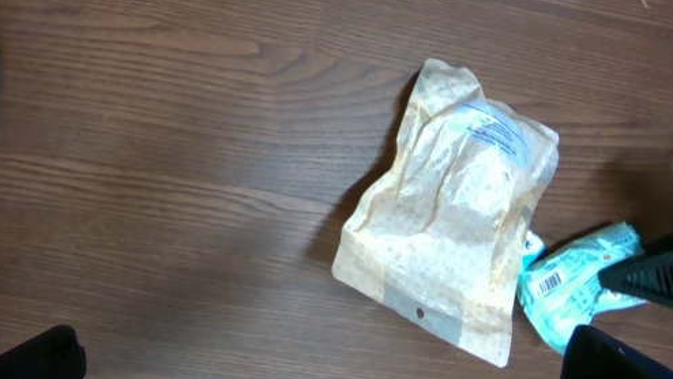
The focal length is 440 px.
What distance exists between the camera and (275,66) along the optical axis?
373mm

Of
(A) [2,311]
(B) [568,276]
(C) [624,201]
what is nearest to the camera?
(A) [2,311]

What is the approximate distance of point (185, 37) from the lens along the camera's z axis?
357mm

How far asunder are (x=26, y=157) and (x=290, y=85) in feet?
0.721

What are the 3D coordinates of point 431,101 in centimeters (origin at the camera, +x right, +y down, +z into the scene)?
(7.7, -7.3, 37.5)

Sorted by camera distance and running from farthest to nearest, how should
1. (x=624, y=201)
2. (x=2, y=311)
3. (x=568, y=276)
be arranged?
(x=624, y=201)
(x=568, y=276)
(x=2, y=311)

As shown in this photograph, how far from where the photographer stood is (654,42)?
0.456 meters

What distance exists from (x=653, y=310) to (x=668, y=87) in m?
0.216

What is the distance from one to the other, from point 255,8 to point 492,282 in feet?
0.969

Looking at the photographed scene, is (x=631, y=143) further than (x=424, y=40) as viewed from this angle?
Yes

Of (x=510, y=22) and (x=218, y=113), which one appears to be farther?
(x=510, y=22)

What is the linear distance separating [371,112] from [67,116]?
250 millimetres

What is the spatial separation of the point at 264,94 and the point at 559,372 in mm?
368

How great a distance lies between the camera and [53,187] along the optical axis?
0.332 metres

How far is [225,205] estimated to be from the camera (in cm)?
36.1

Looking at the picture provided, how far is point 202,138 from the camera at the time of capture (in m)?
0.358

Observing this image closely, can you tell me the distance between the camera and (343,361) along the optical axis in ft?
1.244

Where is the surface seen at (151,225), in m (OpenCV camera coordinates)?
(-0.150, 0.029, 0.348)

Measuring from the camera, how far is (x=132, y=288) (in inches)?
13.52

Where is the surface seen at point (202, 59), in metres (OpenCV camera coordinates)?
(-0.112, -0.108, 0.360)

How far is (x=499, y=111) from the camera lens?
38.2cm

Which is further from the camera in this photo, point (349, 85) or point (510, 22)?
point (510, 22)

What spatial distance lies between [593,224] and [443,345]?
18.4 centimetres
